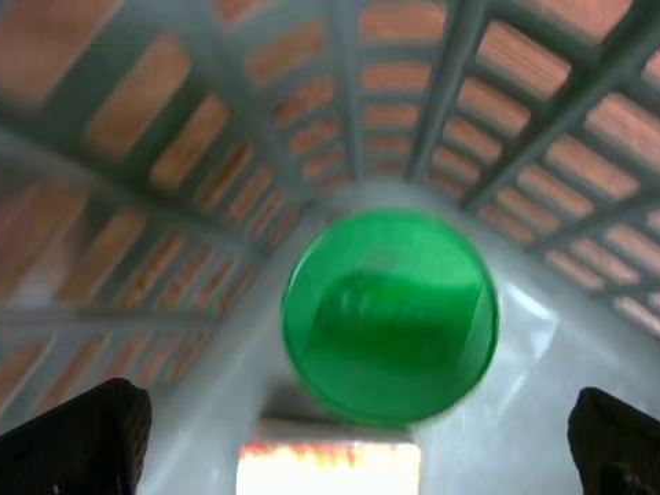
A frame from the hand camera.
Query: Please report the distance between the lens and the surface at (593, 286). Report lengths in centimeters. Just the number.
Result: 18.5
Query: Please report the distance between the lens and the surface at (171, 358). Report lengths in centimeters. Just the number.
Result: 17.8
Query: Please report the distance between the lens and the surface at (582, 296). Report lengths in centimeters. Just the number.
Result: 19.7
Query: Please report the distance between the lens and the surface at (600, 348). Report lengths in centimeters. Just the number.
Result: 20.3
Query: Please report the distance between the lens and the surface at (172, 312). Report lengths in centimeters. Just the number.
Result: 15.7
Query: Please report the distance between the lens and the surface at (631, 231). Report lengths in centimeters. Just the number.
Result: 13.4
